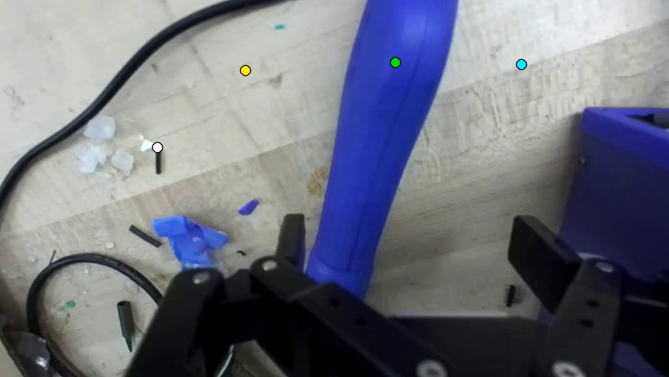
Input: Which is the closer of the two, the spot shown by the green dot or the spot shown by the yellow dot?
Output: the spot shown by the green dot
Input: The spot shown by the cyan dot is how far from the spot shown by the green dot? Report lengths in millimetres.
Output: 84 mm
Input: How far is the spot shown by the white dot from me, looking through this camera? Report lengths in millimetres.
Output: 213 mm
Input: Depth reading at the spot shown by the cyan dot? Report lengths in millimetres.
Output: 186 mm
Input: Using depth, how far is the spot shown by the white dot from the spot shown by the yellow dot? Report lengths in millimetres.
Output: 68 mm
